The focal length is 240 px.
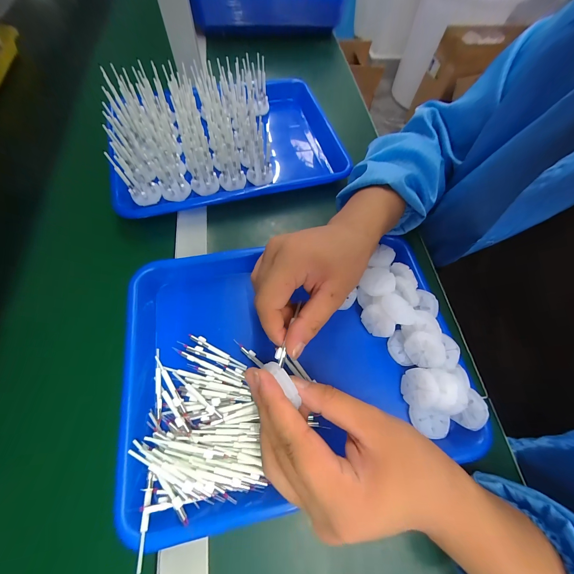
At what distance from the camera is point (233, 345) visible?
0.265 metres

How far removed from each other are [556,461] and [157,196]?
518 mm

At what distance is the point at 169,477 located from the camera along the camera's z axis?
0.199 metres

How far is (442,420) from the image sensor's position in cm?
24.2

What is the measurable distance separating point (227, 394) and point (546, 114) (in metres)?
0.358

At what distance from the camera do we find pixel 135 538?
7.19 inches

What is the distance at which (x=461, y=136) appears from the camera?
0.881ft

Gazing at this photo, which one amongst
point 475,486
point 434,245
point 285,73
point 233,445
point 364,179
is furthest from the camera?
point 285,73

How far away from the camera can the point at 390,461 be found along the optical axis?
0.466 ft

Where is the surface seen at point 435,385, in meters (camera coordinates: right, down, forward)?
(0.141, 0.094, 0.232)

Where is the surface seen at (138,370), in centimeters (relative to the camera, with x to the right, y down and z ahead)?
(-14.9, 8.4, 24.5)

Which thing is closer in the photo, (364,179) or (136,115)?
(364,179)

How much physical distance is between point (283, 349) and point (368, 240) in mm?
126

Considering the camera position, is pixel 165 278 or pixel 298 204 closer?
pixel 165 278

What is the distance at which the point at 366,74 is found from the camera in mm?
1020

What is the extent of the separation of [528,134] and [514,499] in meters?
0.299

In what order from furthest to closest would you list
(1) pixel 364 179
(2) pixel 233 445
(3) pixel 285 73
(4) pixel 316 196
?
1. (3) pixel 285 73
2. (4) pixel 316 196
3. (1) pixel 364 179
4. (2) pixel 233 445

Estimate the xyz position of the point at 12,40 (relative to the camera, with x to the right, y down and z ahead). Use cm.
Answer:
(-49.7, -44.7, 44.3)

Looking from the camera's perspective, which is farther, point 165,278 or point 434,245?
point 434,245

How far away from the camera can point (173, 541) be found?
184 millimetres

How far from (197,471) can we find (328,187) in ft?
1.207

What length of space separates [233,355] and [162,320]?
3.42 inches

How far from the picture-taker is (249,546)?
0.674 feet
